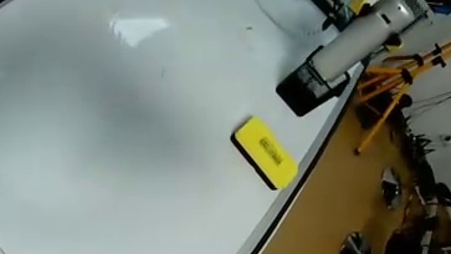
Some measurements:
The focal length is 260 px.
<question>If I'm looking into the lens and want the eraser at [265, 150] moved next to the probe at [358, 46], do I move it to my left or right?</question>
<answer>Left</answer>
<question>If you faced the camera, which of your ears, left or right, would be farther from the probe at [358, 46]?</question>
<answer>Right</answer>
